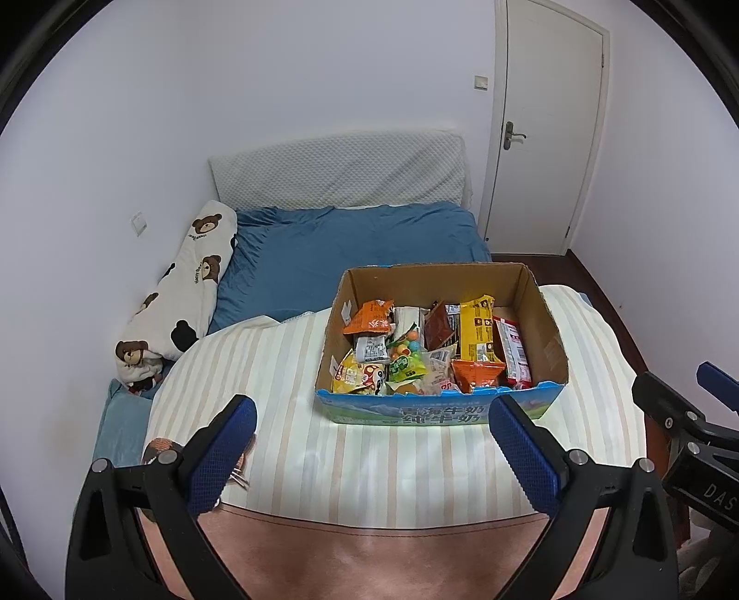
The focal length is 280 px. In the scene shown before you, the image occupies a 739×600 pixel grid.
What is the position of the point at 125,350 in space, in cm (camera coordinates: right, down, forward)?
(-89.4, 9.0, 75.4)

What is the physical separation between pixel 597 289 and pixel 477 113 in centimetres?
154.6

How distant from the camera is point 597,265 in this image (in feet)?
5.521

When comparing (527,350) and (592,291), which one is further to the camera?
(592,291)

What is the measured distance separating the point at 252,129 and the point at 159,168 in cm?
65.8

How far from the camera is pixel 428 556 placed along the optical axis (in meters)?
0.279

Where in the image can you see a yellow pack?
(478, 333)

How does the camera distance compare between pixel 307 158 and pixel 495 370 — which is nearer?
pixel 495 370

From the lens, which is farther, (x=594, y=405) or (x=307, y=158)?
(x=307, y=158)

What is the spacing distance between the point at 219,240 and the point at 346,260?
0.717 m

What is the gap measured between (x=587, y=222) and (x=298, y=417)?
243.0 centimetres

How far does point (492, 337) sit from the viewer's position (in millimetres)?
442

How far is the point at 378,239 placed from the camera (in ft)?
5.206

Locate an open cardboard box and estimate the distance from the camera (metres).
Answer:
(548, 333), 0.377 metres

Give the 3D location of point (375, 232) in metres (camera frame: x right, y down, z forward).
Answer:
(0.013, -0.541, 1.638)

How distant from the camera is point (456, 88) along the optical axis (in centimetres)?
128.9

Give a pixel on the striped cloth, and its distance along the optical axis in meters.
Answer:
(277, 379), 0.471 meters

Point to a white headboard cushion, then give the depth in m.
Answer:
(337,171), 1.684 m

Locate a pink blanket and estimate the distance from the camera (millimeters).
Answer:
[370, 554], 288 millimeters

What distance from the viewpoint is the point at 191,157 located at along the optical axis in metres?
1.232

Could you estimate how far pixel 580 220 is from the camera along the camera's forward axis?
5.933ft

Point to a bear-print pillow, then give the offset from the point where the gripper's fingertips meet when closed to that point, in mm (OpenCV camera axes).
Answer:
[185, 286], offset (-878, -214, 1008)

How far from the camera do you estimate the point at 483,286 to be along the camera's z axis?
504mm
